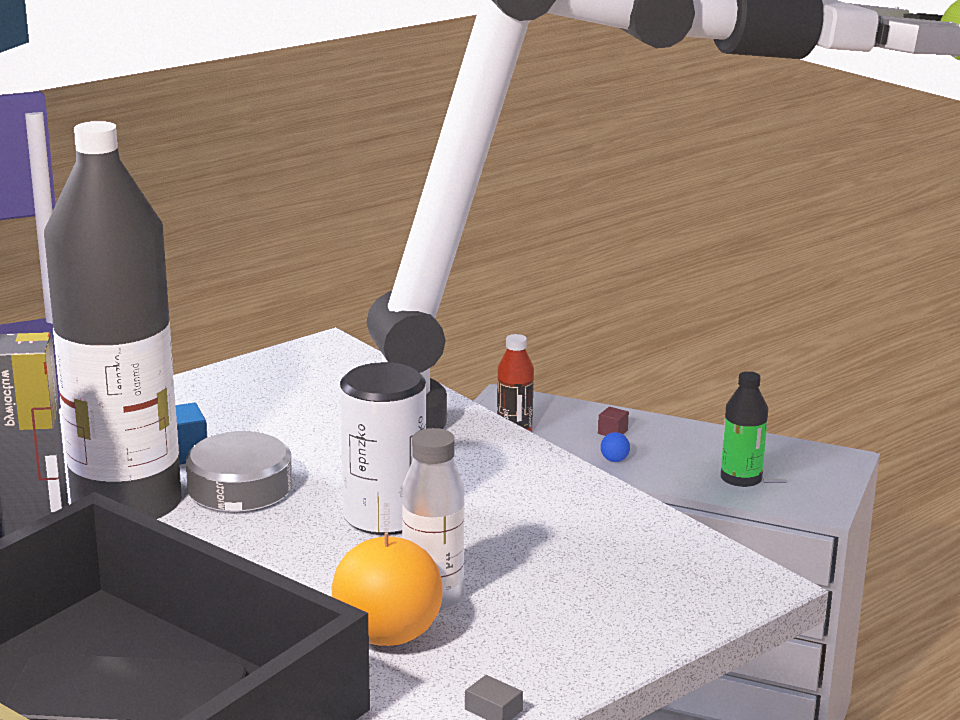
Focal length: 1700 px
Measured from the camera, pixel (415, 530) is 4.0 feet away.
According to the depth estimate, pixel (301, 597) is 3.6 feet from the camera.
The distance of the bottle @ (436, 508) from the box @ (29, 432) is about 1.0 feet.
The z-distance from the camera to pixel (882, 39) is 4.7 feet.
